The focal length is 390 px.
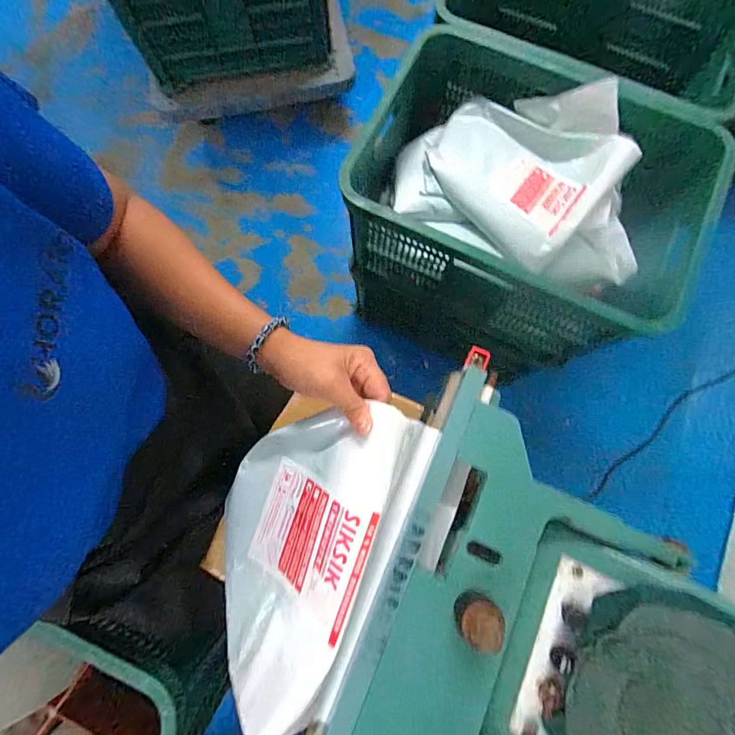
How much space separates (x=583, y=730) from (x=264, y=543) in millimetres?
274

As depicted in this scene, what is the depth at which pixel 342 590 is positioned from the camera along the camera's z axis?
0.299 metres

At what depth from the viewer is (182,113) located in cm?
110.4

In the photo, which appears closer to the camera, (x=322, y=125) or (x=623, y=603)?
(x=623, y=603)

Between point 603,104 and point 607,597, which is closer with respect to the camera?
point 607,597

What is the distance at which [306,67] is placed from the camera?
1024 mm

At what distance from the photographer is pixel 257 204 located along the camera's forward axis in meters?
1.189

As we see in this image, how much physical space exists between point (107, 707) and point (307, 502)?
49.5 cm

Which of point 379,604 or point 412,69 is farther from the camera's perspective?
point 412,69

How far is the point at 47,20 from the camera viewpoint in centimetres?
108.2

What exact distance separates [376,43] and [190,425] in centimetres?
146.0

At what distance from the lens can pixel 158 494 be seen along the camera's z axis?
41.9cm

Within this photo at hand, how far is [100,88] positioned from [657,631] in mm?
1670

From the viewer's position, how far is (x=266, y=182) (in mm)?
1190

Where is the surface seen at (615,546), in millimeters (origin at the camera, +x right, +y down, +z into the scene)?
(198, 141, 323)

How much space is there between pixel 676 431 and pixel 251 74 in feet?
4.612

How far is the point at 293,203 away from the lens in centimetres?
119.2

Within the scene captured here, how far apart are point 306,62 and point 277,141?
0.778 ft

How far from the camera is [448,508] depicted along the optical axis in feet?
1.205

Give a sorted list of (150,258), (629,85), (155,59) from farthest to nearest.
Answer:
(155,59) → (629,85) → (150,258)

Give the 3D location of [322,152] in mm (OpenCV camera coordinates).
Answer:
(-148, -705, 1213)

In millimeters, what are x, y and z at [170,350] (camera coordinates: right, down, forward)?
(-200, -19, 388)

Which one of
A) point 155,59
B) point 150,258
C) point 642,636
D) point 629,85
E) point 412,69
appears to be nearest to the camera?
point 642,636
